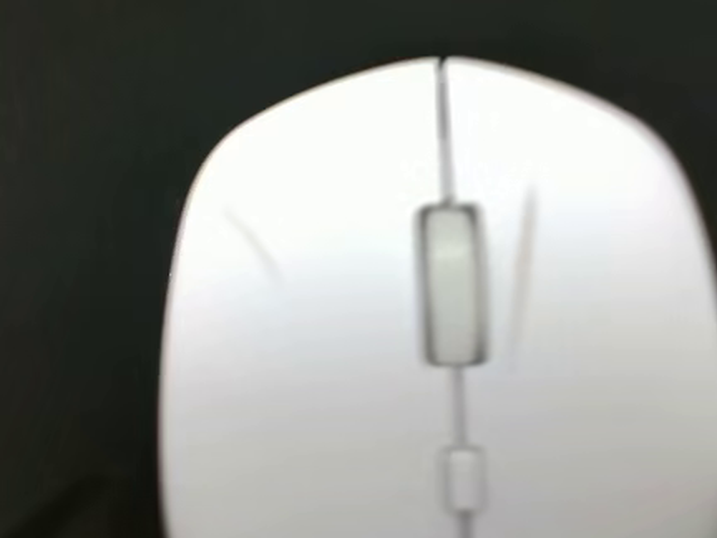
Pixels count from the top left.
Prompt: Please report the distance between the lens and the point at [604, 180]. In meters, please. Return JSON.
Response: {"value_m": 0.107}

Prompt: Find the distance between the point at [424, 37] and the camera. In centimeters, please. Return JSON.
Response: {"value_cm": 11.6}

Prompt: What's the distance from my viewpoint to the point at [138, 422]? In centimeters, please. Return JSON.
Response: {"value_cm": 12.8}

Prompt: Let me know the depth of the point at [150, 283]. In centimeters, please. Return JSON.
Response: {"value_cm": 12.3}

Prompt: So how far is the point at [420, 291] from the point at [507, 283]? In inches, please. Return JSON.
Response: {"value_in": 0.4}

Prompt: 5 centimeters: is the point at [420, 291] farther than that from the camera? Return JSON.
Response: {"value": true}

